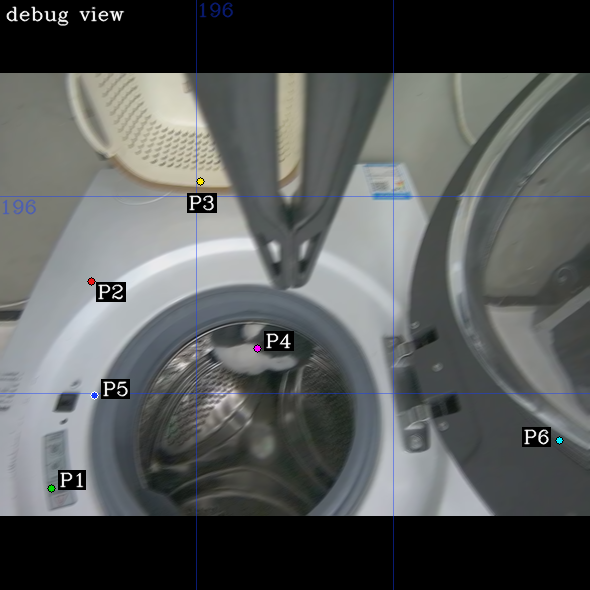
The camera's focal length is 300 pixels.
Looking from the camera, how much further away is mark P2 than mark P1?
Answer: Along the viewing axis, mark P2 lies beyond mark P1 by 12.6cm.
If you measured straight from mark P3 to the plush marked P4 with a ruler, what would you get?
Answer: The vector from mark P3 to the plush marked P4 has a length of 31.3cm.
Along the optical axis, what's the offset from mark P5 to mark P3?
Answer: In this image, mark P3 is behind mark P5 by roughly 14.7cm.
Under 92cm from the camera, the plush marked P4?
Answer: yes
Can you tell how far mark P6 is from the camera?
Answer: Mark P6 lies at roughly 20.9cm from the camera.
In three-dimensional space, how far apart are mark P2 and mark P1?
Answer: The direct distance between mark P2 and mark P1 works out to 25.9cm.
